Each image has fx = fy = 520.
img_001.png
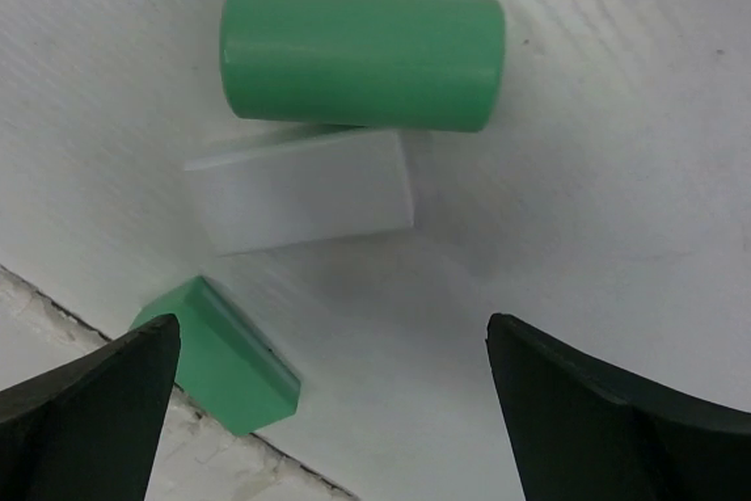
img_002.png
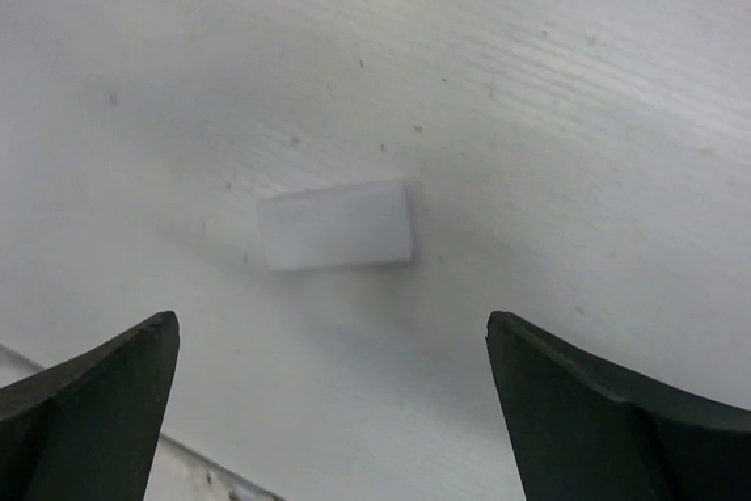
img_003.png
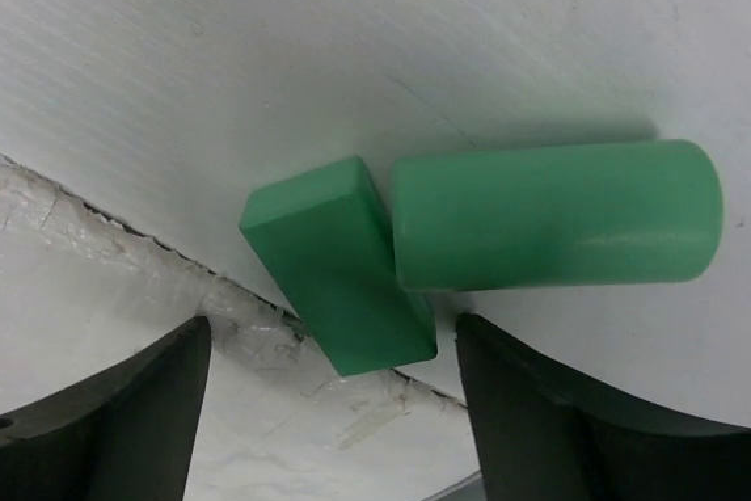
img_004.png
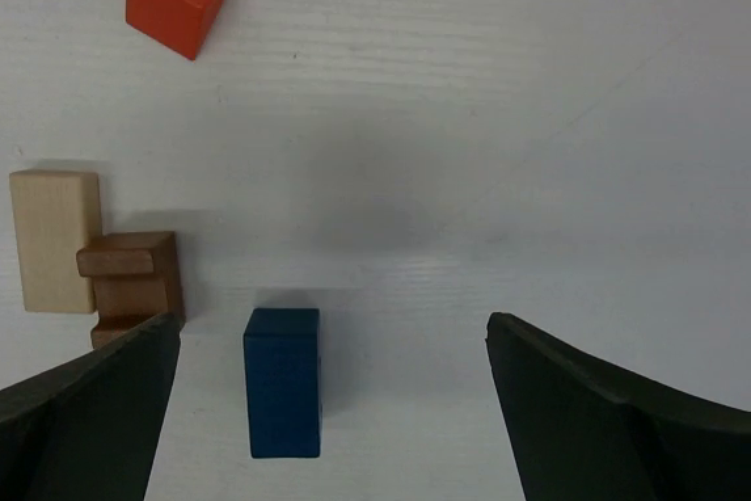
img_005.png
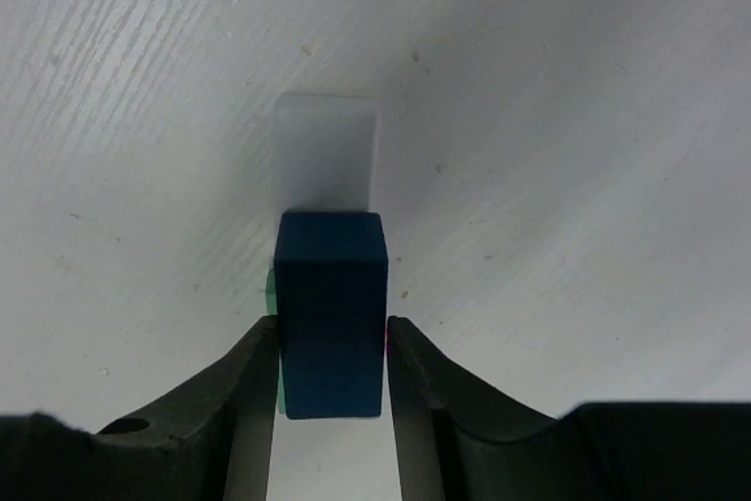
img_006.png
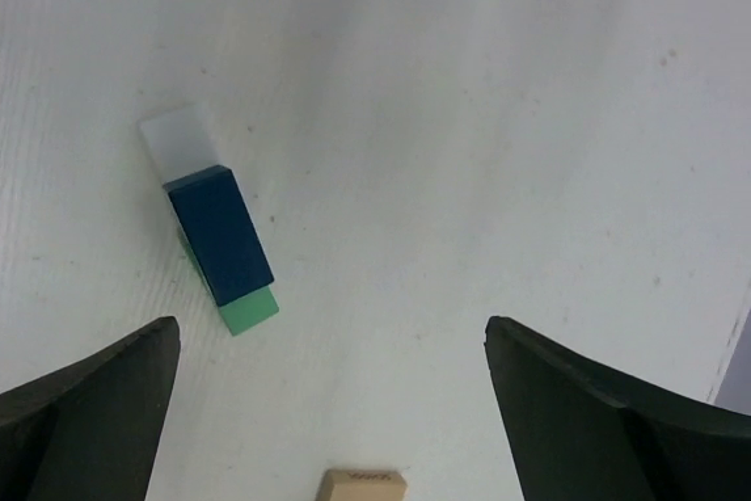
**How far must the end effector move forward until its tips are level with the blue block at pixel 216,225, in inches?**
Around 3.1 inches.

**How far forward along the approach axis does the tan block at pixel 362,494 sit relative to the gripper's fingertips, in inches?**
Around 0.4 inches.

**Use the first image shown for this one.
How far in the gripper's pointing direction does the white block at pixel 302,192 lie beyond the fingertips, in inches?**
Around 1.0 inches.

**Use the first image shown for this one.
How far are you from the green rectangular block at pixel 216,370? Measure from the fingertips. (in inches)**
Around 2.0 inches.

